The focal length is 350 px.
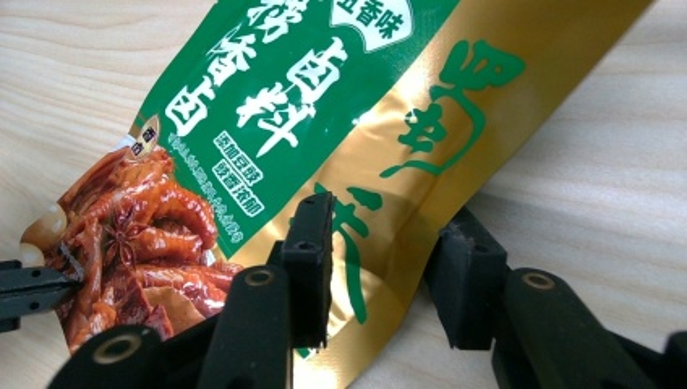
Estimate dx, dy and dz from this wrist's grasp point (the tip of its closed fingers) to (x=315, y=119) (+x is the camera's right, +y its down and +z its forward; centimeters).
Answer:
(-1.9, -3.2, 0.9)

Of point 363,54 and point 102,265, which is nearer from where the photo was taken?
point 363,54

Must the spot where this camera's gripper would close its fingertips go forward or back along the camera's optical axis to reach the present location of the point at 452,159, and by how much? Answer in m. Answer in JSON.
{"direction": "back", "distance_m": 0.027}

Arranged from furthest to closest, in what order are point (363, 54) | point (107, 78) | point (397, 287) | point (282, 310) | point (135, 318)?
point (107, 78), point (135, 318), point (363, 54), point (397, 287), point (282, 310)

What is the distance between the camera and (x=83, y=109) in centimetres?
20.1

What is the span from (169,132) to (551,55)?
0.462 feet

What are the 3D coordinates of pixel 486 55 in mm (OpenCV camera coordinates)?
(38, -37, 94)

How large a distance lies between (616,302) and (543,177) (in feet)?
0.12

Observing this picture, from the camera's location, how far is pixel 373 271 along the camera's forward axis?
3.59 inches

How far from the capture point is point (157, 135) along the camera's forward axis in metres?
0.15

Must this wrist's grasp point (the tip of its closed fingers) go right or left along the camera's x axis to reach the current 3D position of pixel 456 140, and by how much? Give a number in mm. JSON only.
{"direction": "right", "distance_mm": 21}

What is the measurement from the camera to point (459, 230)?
77 millimetres

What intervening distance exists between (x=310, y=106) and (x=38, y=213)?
0.18m

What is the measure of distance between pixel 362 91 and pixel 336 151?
0.02m

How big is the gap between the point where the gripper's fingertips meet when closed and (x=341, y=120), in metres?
0.03

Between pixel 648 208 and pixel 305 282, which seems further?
pixel 648 208

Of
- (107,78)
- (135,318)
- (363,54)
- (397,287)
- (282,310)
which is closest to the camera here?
(282,310)

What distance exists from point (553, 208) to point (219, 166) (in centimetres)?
11.5

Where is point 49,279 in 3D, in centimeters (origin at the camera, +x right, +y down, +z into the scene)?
(-12.8, 3.7, 15.2)

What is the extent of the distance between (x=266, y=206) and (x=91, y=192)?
0.11 m

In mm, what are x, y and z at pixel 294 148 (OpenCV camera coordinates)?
(-17, -16, 123)

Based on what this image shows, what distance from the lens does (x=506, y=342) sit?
6.6 cm

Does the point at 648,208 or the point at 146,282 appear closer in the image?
the point at 648,208

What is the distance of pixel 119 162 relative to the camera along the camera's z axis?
0.17 metres

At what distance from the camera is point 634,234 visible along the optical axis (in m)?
0.09

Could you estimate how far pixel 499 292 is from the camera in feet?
0.23

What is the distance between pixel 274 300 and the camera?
6.2 cm
